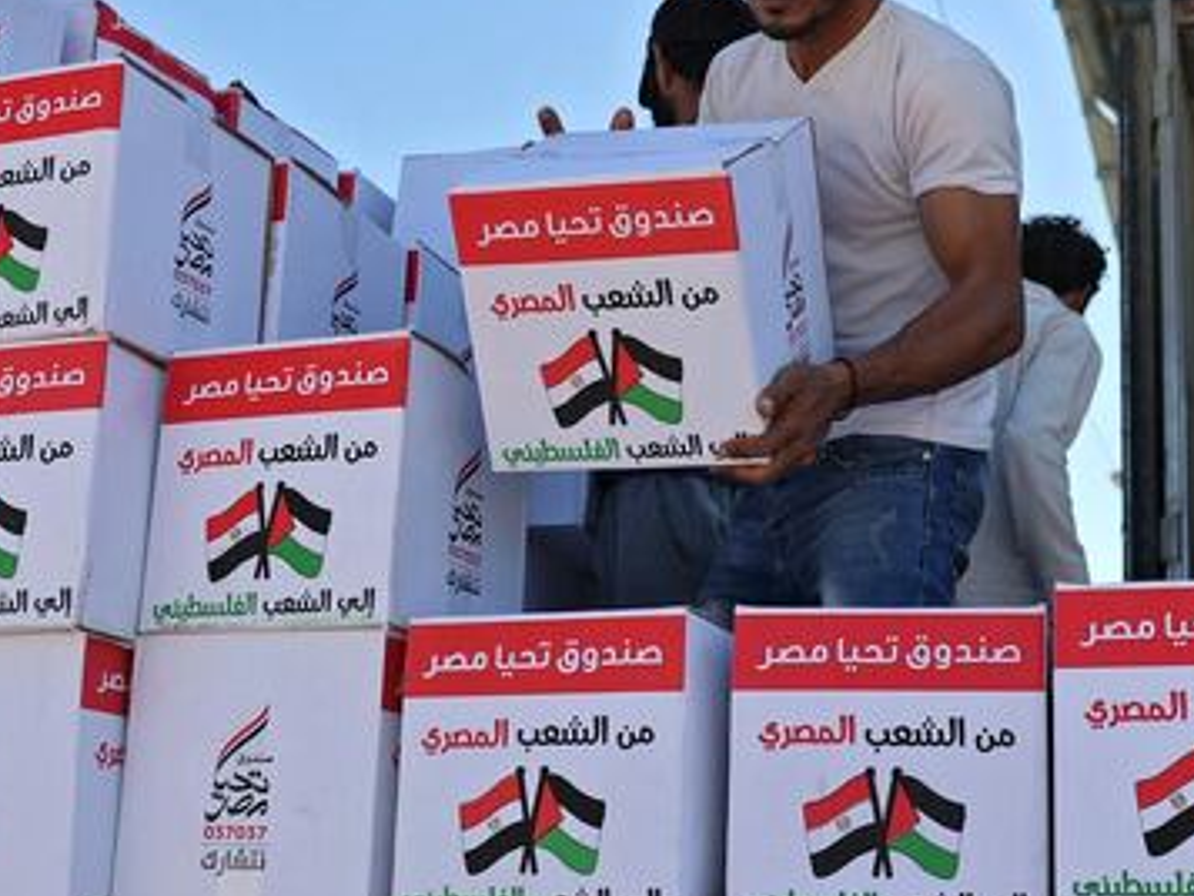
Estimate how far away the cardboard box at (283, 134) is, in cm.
347.5
